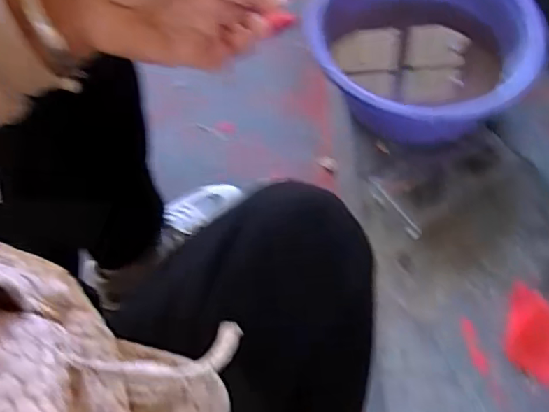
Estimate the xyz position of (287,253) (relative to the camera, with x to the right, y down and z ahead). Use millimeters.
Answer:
(11, 37, 433)

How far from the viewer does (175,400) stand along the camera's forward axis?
34.0 centimetres

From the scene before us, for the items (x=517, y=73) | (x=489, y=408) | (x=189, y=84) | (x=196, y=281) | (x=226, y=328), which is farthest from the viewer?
(x=189, y=84)

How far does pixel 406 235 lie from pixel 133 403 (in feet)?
1.310

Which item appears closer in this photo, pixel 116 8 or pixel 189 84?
pixel 116 8

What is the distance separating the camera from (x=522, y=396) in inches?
21.68

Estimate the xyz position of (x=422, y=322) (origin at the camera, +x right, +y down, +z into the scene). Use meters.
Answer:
(0.164, 0.129, 0.597)

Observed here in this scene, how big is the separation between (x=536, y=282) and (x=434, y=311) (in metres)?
0.126

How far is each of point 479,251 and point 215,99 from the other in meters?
0.585

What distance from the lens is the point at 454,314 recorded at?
59.6cm

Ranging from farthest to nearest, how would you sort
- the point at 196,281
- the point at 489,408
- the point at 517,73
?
the point at 517,73 → the point at 489,408 → the point at 196,281

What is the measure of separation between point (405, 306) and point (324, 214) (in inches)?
9.18

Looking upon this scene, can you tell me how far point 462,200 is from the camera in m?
0.666

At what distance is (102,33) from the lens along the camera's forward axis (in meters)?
0.352

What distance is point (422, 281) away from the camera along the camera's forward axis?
620mm

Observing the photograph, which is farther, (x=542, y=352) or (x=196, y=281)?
(x=542, y=352)

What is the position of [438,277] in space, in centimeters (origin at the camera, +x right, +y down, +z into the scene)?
(19.0, 8.3, 61.9)

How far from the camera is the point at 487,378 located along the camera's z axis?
1.848 ft

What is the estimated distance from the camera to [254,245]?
0.433m

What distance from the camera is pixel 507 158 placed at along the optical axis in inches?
26.52

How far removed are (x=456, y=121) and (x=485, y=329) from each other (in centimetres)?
24.3

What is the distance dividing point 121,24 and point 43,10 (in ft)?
0.140

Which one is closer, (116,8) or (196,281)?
(116,8)
